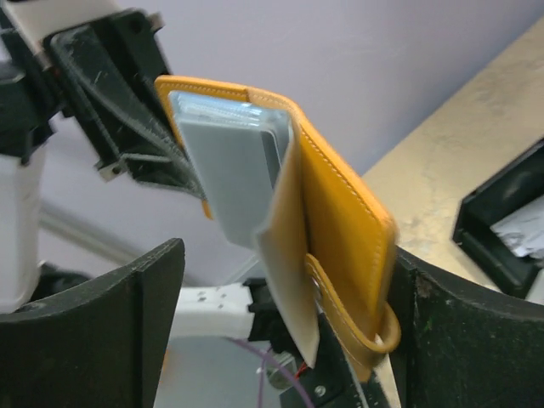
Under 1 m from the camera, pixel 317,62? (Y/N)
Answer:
Y.
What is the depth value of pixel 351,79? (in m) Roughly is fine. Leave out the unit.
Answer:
0.61
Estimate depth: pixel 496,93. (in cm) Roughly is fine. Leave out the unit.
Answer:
55
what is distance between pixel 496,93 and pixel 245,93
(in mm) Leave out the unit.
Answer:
573
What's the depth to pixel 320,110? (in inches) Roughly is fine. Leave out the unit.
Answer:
25
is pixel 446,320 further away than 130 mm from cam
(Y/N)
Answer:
N.
